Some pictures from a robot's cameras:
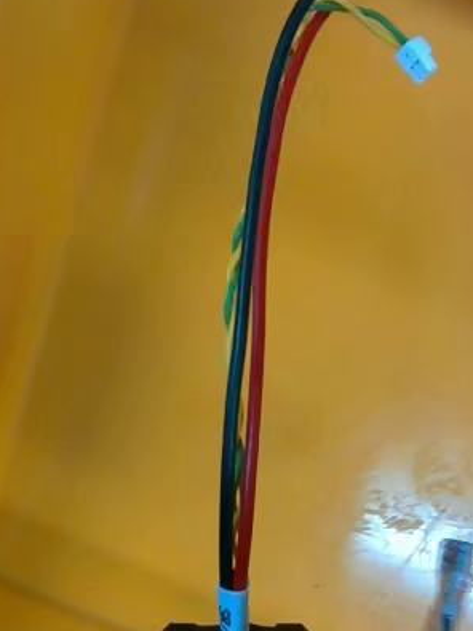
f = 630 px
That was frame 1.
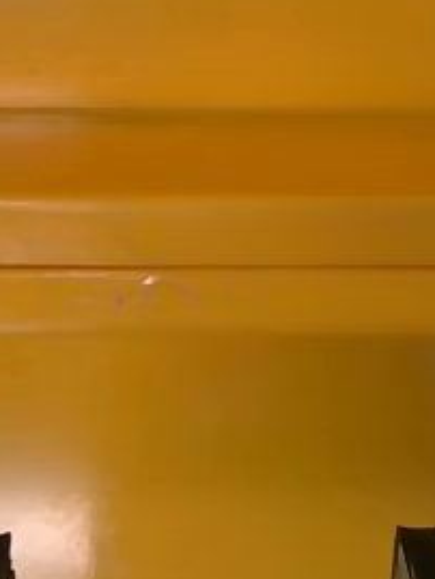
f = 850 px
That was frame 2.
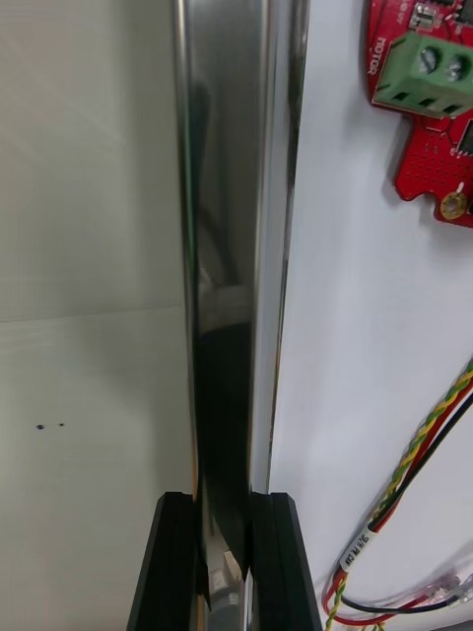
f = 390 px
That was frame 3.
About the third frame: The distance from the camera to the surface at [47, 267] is 94 mm.
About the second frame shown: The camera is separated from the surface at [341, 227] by 173 mm.
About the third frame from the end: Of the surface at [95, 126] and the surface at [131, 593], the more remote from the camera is the surface at [131, 593].
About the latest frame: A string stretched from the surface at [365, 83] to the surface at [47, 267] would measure 89 mm.
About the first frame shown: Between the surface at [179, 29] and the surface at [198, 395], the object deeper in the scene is the surface at [198, 395].
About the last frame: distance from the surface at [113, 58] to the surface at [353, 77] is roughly 56 mm
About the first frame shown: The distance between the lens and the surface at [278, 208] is 182 mm.
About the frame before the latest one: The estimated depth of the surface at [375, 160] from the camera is 194 mm.
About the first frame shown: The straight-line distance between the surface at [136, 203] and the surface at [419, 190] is 81 mm.
